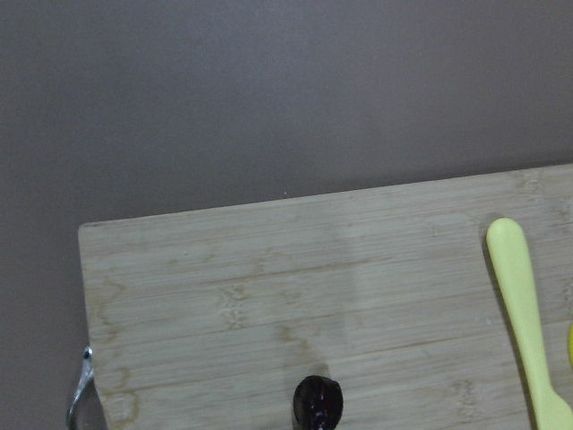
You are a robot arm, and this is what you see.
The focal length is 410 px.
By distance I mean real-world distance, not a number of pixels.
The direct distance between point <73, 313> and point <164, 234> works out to 65 millimeters.
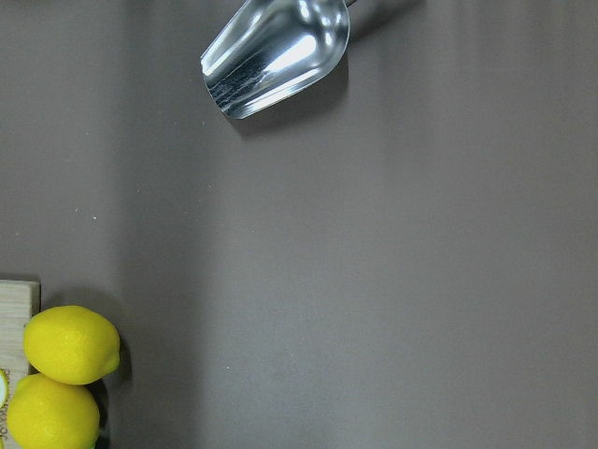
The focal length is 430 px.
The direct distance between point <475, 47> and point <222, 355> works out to 392 millimeters.
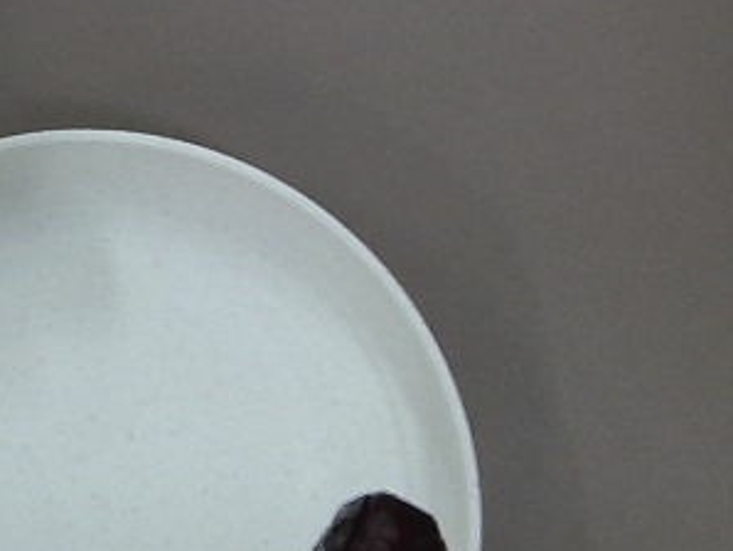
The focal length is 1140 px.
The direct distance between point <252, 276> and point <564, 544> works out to 115 millimeters.
